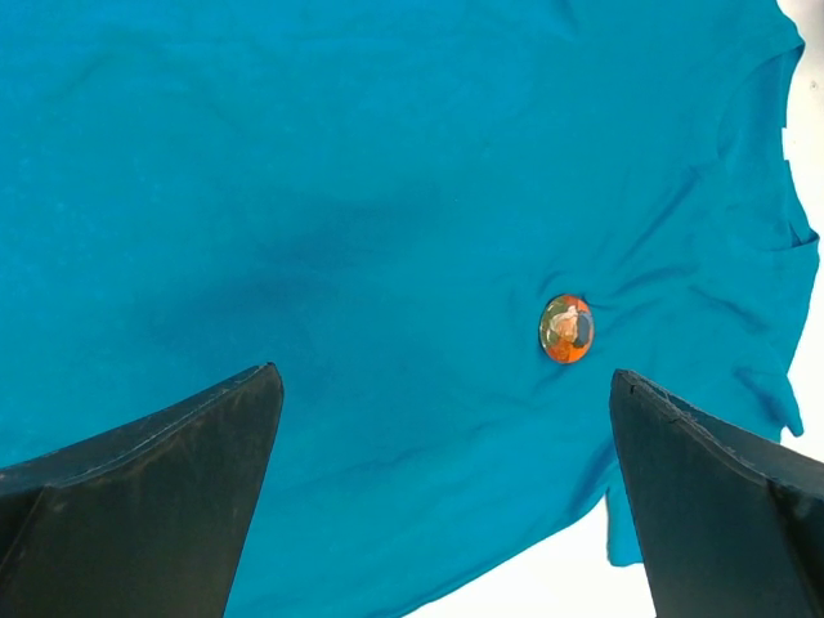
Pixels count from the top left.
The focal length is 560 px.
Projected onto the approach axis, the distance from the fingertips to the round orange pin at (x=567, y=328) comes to 14 cm.
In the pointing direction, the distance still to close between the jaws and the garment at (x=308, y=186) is 15 cm.
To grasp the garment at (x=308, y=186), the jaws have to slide left.
